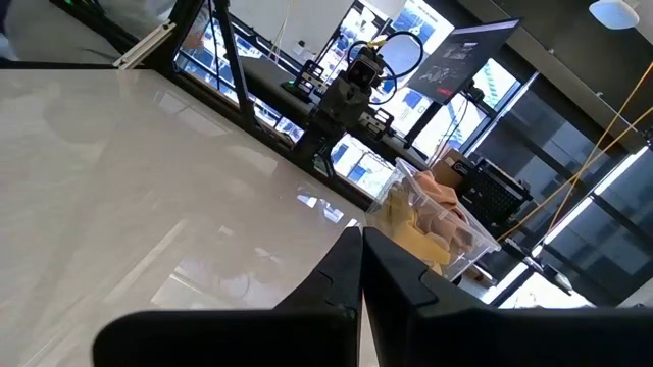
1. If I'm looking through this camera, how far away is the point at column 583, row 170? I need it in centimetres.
Approximately 346.6 cm
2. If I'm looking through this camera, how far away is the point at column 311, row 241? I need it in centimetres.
Approximately 51.8 cm
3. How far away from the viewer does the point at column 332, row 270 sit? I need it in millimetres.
Approximately 75 mm
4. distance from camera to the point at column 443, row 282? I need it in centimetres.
Approximately 6.9 cm
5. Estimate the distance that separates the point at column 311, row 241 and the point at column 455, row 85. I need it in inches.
Approximately 33.0 in
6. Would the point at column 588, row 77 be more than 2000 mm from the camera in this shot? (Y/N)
Y
